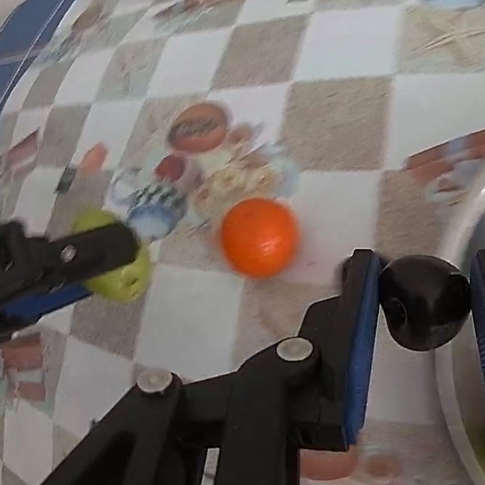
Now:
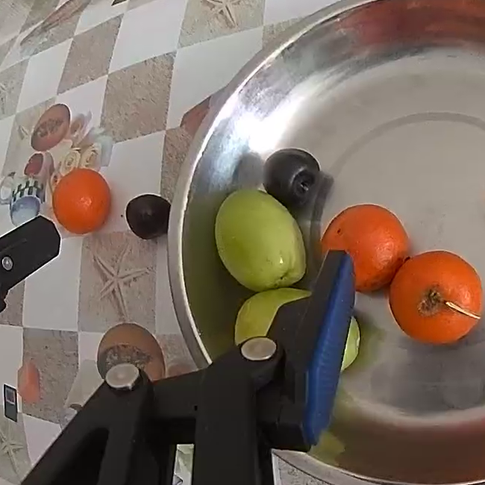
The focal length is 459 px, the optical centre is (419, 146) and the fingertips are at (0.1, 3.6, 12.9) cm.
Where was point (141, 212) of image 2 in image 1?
[362, 271]
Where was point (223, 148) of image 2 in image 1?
out of view
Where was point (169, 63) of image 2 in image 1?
[383, 89]
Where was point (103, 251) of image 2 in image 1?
[279, 303]
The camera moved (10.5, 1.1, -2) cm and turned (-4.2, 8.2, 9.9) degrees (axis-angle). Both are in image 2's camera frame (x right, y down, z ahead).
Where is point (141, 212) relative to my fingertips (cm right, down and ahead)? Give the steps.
In image 1: (362, 271)
Lens distortion: too large to triangulate
Depth by eye ~ 20.6 cm
Right of the camera ~ -14.5 cm
Down from the camera ~ 3.4 cm
From the fingertips = (right, down, depth) - fingertips = (-14.5, 3.4, 20.6) - (0.1, 3.6, 12.9) = (-14.6, -0.2, 7.7) cm
Would closing now pinch that exact spot? no
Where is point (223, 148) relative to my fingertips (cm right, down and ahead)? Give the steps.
In image 1: out of view, so can't triangulate
Depth by eye ~ 21.3 cm
Right of the camera ~ -9.7 cm
Down from the camera ~ 0.1 cm
From the fingertips = (right, down, depth) - fingertips = (-9.7, 0.1, 21.3) - (0.1, 3.6, 12.9) = (-9.8, -3.5, 8.4) cm
Would closing now pinch that exact spot? no
